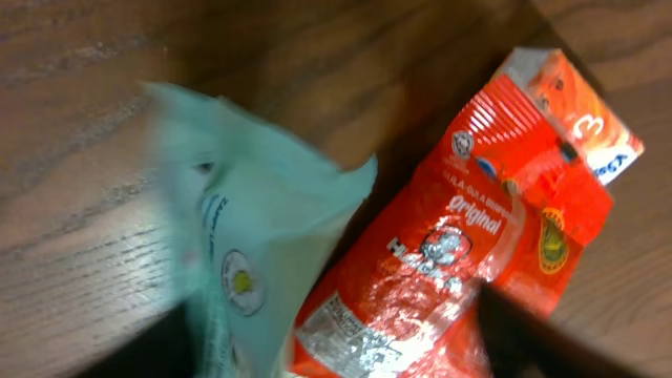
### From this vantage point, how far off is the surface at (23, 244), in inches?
Estimated at 5 in.

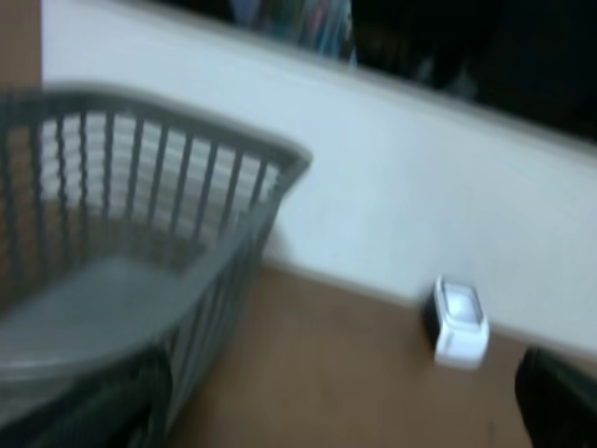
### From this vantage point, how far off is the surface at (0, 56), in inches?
Estimated at 28 in.

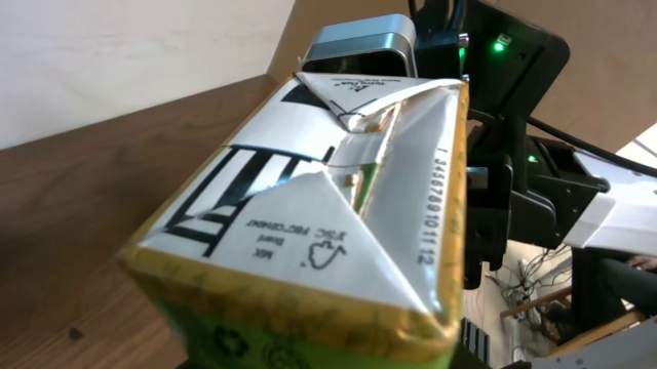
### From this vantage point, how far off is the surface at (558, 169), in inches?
Estimated at 9 in.

